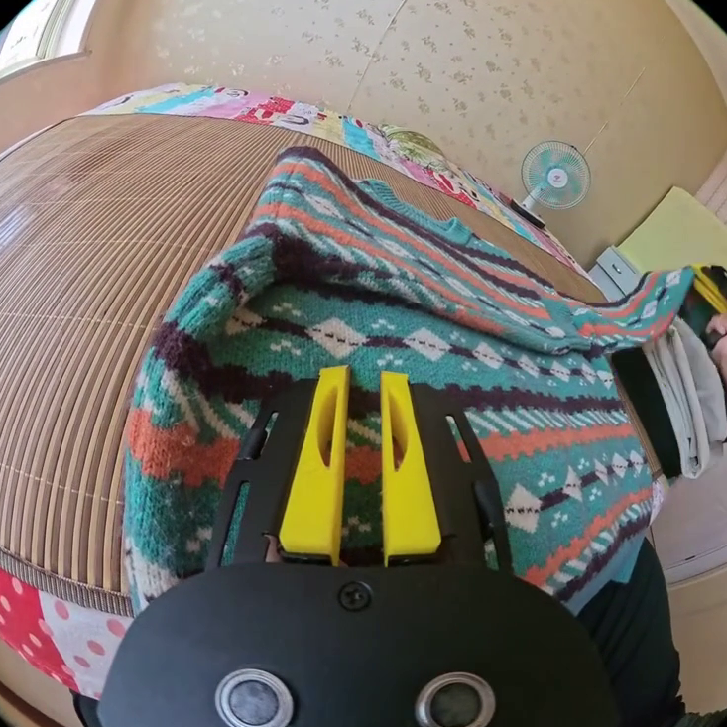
Is point column 159, row 450 less than 5 centimeters out from the lens? Write 1 for yes and 0 for no.
Answer:
0
distance from camera to point column 285, row 317? A rough figure will do.
Answer:
about 19 centimeters
If I'm looking through this camera, how far away is point column 235, row 354? A rough figure will do.
Answer:
about 16 centimeters
